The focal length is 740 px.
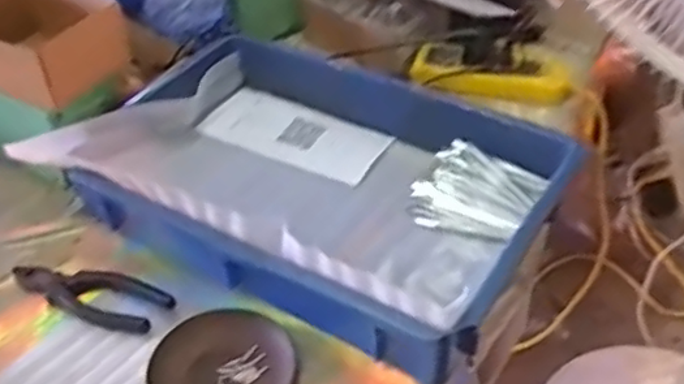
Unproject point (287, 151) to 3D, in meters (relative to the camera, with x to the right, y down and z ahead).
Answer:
(-0.062, -0.046, 0.838)

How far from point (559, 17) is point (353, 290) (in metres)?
0.555

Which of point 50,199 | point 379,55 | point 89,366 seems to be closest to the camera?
point 89,366

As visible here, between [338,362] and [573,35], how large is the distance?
0.571 m

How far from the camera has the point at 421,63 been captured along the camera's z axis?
35.80 inches

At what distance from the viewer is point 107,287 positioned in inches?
27.09

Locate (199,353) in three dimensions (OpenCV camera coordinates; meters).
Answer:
(-0.120, 0.135, 0.634)

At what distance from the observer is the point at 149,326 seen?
657 millimetres

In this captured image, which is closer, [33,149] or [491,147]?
[33,149]

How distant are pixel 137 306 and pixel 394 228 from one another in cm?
24.9

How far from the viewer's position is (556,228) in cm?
137.5

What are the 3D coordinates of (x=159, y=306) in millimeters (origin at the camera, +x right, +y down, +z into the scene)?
(-164, 102, 671)

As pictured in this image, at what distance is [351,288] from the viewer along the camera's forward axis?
0.574 m

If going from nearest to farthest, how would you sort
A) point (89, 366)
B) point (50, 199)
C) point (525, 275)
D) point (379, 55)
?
point (89, 366) < point (525, 275) < point (50, 199) < point (379, 55)

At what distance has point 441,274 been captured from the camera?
67.3cm

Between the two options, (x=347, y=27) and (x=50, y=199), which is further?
(x=347, y=27)

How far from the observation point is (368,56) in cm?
90.3

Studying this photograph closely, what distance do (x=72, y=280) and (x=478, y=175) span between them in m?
0.401

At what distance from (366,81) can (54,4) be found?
357mm

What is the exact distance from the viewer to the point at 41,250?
748 millimetres

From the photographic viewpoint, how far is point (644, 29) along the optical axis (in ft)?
2.057

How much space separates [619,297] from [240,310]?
105.1 cm

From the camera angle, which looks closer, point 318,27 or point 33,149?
point 33,149
